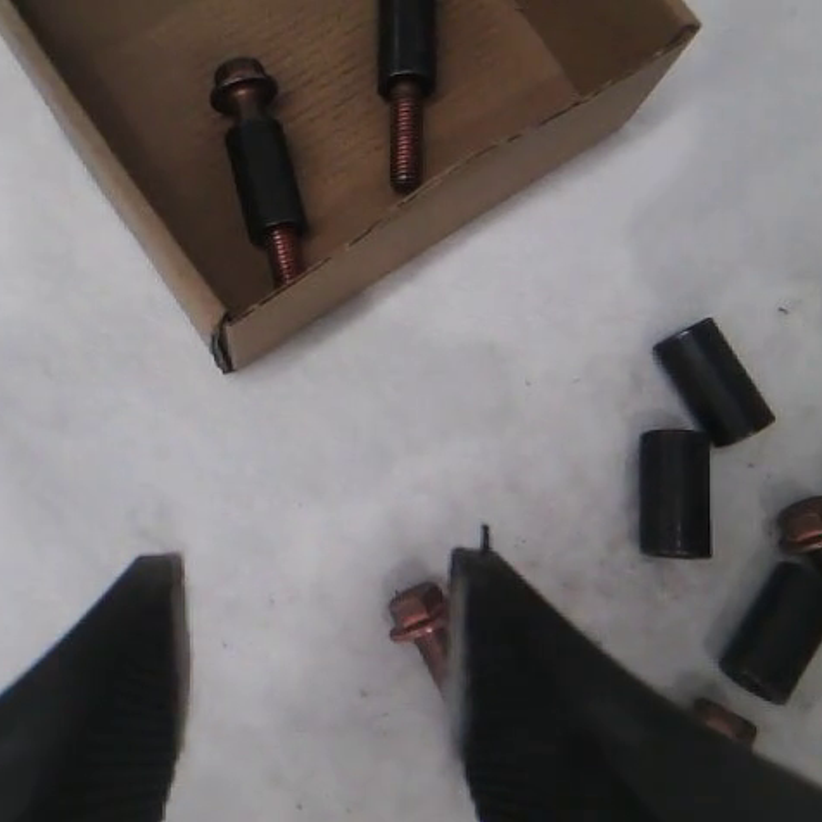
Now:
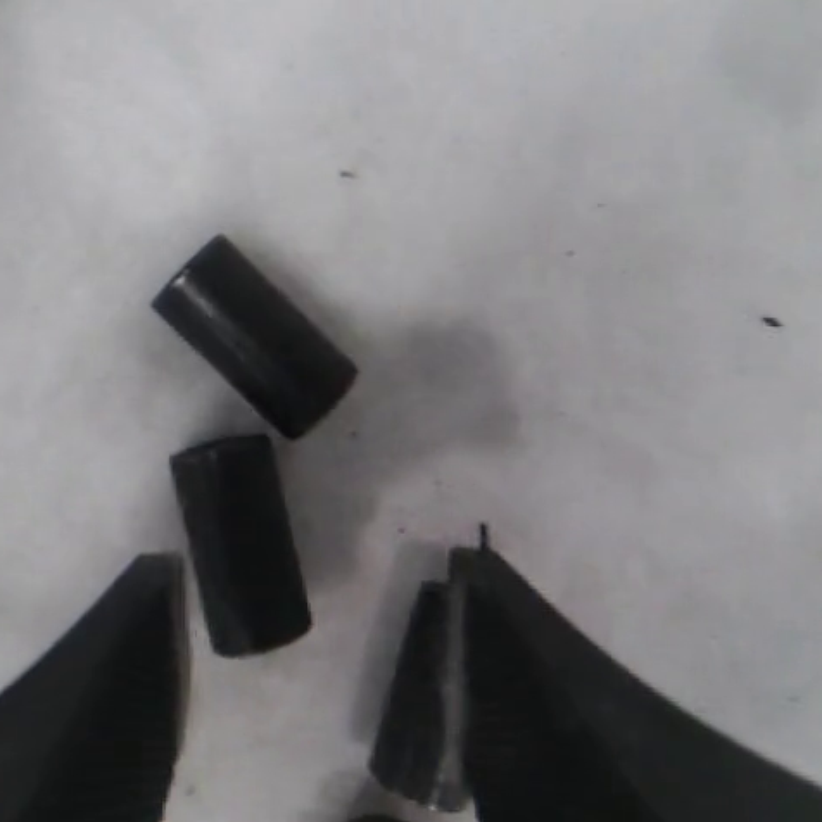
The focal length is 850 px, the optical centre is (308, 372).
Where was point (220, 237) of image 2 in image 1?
[709, 319]
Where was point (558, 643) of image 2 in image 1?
on the gripper
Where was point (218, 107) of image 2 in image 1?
[711, 251]
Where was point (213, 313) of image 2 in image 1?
[701, 356]
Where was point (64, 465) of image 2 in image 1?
[571, 423]
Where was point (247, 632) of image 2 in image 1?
[678, 546]
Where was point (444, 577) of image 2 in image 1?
[793, 580]
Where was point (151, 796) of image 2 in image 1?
on the gripper
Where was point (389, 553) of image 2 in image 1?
[759, 550]
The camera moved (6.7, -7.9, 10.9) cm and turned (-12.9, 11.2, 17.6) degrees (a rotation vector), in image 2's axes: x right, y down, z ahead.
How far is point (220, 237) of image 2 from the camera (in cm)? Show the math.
Match in image 1: (709, 319)
Lens distortion: small
With the camera's turn undone = (709, 319) rotated by (12.9, -11.2, -17.6) degrees = (476, 39)
Disparity in x = 476 - 220 = 256 px
Pixels from centre = 476 - 308 = 168 px
Depth = (focal length * move right - pixels from centre * move ahead) / disparity = (850 * 6.7 - 168 * 10.9) / 256 = (5695 - 1831.2) / 256 = 3863.8 / 256 = 15.1 cm
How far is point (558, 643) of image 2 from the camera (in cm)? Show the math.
Match in image 1: it moves with the camera, so can't triangulate
Depth ≈ 8.9 cm
